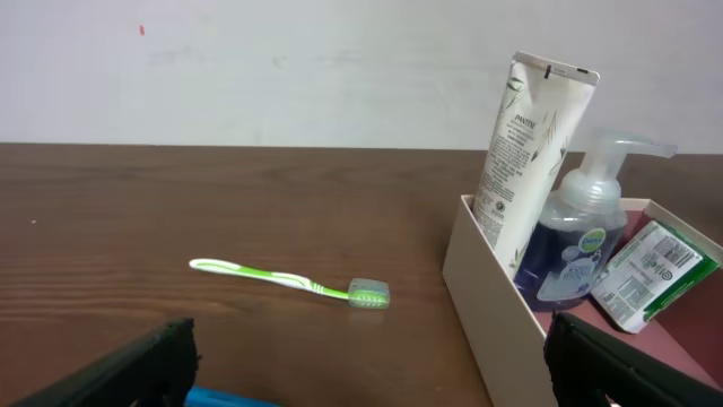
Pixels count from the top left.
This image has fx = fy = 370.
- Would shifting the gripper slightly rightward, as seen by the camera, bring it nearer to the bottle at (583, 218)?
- Yes.
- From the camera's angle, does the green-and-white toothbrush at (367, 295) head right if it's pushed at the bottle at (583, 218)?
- Yes.
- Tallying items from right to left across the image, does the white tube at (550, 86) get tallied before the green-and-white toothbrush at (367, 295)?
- Yes.
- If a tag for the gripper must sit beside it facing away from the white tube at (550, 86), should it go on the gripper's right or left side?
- Left.
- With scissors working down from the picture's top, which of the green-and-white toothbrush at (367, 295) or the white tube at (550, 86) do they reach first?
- The white tube.
